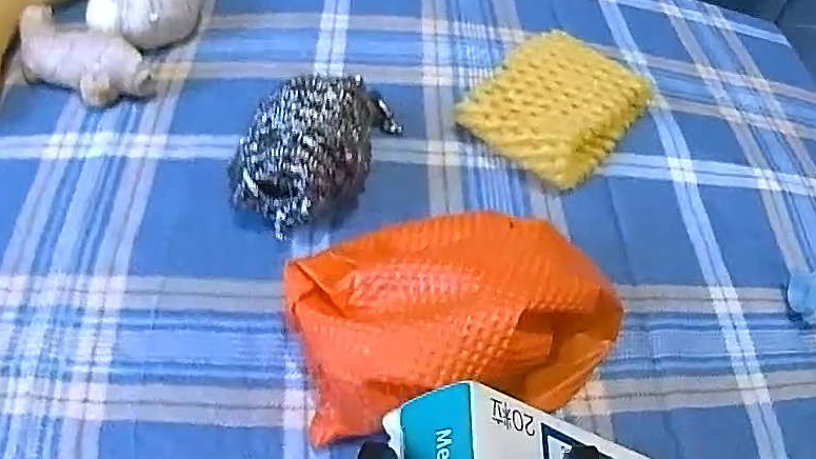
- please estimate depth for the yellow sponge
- 25.5 cm
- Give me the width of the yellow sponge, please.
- 5.9 cm
